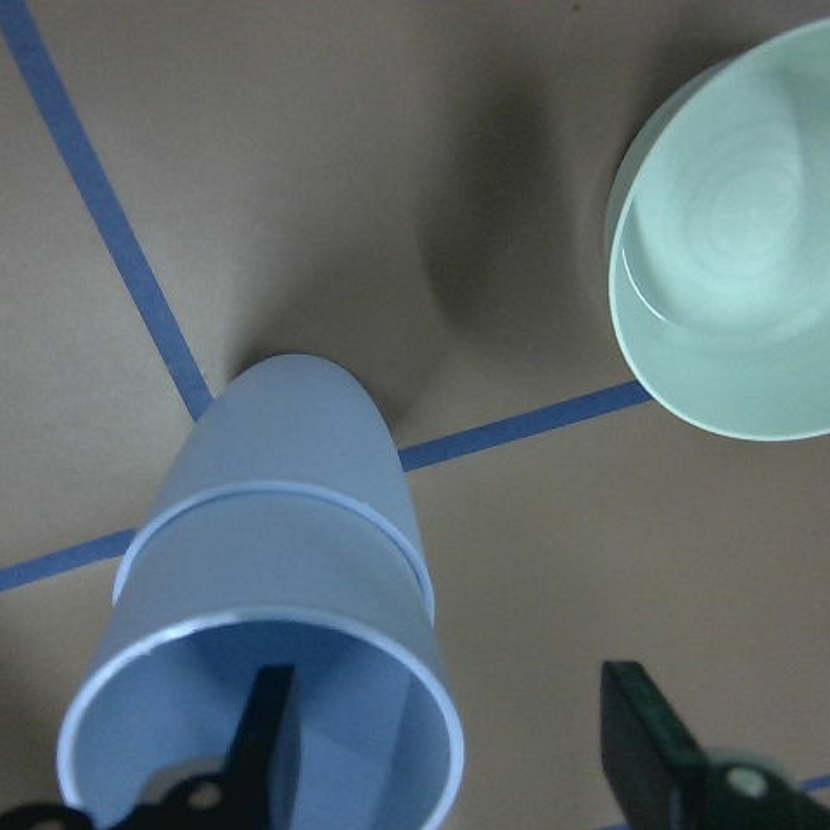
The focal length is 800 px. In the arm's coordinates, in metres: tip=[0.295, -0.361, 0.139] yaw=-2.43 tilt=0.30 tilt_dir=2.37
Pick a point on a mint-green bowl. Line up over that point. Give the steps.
Mint-green bowl: at (775, 197)
Where the gripper would land: (448, 704)
Offset right in the image ≈ 0.118 m
Offset up in the image ≈ 0.077 m
Image right, in the arm's axes = (cos(yaw), sin(yaw)) = (cos(-2.43), sin(-2.43)) = (-0.757, -0.653)
Image up, in the arm's axes = (-sin(yaw), cos(yaw)) = (0.653, -0.757)
Move = offset right * image right + offset up * image up = 0.118 * (-0.757, -0.653) + 0.077 * (0.653, -0.757) = (-0.039, -0.135) m
Target = tip + move = (0.295, -0.361) + (-0.039, -0.135) = (0.256, -0.496) m
Distance to move = sqrt((-0.039)^2 + (-0.135)^2) = 0.141 m
Lined up before the move (within 0.02 m)? 0.141 >= 0.02, so no
